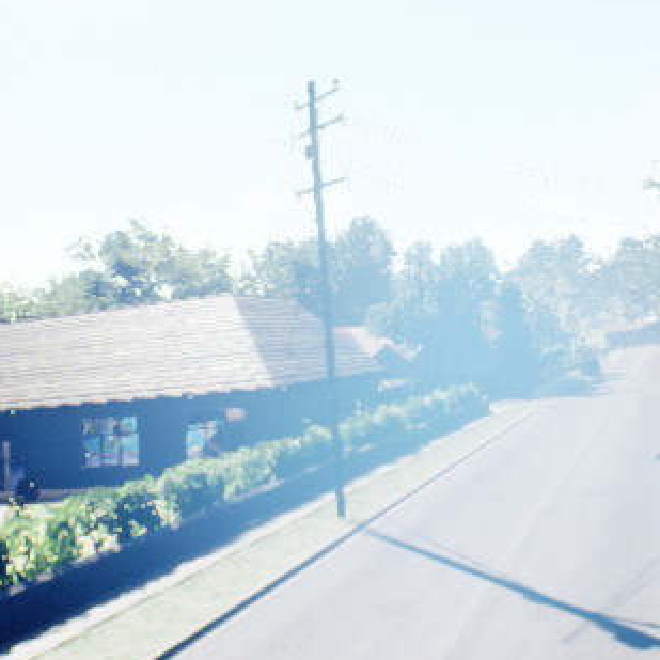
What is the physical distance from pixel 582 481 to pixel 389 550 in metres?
7.27

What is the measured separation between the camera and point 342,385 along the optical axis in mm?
32360

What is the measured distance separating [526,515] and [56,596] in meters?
10.0

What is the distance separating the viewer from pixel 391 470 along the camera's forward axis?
2510cm

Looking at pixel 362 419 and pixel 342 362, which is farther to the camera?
pixel 342 362

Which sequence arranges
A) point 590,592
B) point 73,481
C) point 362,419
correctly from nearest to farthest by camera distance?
point 590,592 → point 362,419 → point 73,481

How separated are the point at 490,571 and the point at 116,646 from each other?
6.39m

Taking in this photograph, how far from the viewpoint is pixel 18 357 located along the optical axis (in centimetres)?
3648

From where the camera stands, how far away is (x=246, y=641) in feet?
38.5

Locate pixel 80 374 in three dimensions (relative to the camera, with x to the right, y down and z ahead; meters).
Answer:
(-10.50, 1.80, 32.90)

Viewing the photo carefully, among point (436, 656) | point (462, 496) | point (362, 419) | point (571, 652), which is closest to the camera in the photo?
point (571, 652)

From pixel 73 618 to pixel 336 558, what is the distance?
16.3 ft

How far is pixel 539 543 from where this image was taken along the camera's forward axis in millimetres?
14353

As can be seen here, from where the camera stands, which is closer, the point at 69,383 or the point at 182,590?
the point at 182,590

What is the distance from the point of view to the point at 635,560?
1243 centimetres

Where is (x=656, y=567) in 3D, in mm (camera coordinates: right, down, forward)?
(5951, 4296, 11937)

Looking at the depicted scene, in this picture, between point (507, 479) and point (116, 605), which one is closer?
point (116, 605)

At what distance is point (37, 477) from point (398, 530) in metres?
20.4

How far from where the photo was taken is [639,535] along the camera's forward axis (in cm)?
1389

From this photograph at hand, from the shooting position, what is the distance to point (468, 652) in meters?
9.89

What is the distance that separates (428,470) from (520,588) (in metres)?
12.2

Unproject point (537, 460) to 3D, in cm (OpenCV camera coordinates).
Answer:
(753, 465, 2401)

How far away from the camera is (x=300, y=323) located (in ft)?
117
